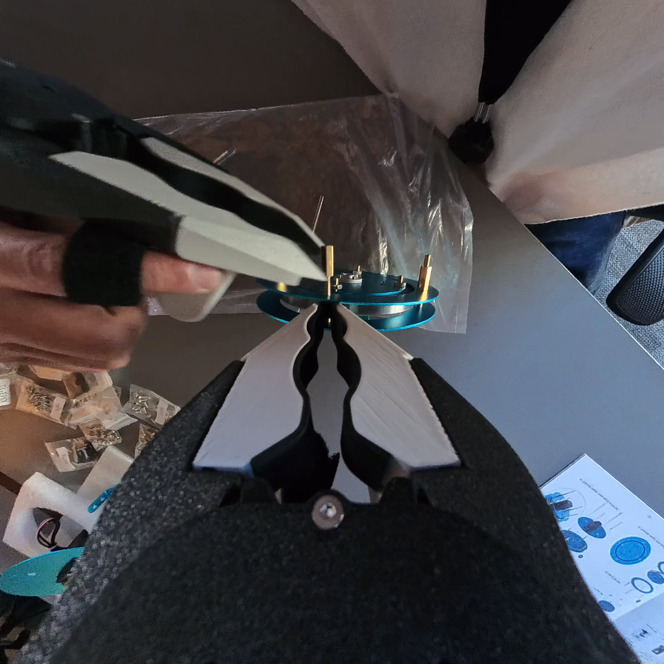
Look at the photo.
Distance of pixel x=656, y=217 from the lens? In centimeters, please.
39.3 centimeters from the camera.

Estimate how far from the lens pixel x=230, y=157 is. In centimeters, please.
It's about 23.0 centimeters away.

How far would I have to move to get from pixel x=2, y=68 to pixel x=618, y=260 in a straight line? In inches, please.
Estimated: 53.6 inches.

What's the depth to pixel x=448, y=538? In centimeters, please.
Its depth is about 4.8 centimeters.

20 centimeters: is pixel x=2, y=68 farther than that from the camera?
no

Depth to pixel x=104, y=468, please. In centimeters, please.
32.1 centimeters.

